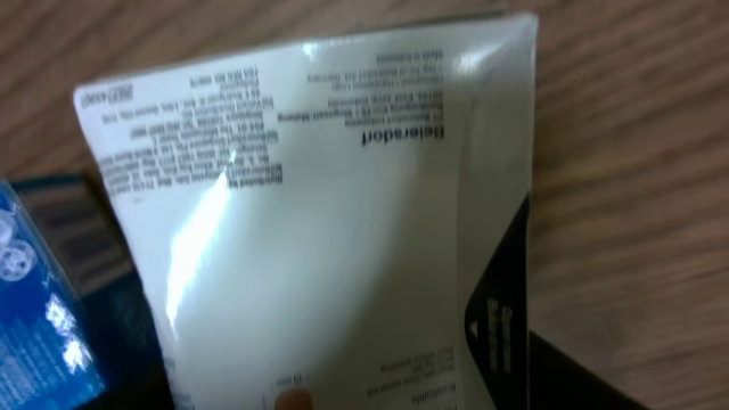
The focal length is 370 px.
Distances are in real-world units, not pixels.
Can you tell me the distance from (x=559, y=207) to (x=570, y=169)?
1.1cm

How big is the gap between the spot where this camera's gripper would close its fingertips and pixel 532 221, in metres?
0.060

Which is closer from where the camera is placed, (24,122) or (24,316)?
(24,316)

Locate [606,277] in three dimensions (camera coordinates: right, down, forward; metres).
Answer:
(0.073, 0.022, 0.110)

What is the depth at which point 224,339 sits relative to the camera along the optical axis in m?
0.067

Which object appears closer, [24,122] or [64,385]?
[64,385]

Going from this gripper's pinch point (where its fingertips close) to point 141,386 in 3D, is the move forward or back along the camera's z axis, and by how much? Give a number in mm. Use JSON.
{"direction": "back", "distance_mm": 34}

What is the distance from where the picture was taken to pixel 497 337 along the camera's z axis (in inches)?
2.87

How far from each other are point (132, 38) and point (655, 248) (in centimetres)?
16.9

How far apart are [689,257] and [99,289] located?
0.573 feet

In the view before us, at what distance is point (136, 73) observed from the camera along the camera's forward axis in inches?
4.51

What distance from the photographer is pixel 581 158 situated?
10.4 centimetres

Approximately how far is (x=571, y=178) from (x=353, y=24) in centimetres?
7.6

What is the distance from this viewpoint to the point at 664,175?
4.03 inches

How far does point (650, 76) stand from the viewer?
0.322 feet

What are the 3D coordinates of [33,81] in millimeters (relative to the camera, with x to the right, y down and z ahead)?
(-107, -40, 119)

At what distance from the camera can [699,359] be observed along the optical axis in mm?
111

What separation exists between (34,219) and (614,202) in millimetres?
163

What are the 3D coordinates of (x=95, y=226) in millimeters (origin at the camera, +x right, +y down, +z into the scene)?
(-85, 7, 118)

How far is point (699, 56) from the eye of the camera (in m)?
0.096

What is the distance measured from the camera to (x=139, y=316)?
0.120m

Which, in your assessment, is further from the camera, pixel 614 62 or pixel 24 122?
pixel 24 122

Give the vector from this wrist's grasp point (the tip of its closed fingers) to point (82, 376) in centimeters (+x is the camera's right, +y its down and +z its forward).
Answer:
(-7.7, 1.3, 0.7)

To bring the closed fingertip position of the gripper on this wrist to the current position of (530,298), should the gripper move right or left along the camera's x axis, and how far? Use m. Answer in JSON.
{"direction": "right", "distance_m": 0.052}

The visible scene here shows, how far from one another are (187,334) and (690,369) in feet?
0.468
